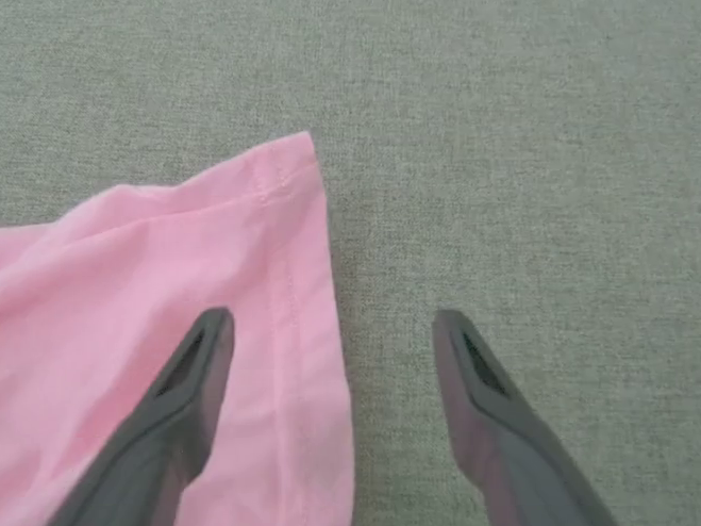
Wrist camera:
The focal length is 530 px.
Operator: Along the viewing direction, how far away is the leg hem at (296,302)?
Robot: roughly 148 mm
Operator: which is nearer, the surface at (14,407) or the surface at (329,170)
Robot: the surface at (14,407)
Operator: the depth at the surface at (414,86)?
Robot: roughly 206 mm
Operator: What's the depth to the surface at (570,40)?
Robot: roughly 225 mm
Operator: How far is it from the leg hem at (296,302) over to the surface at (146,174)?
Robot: roughly 77 mm
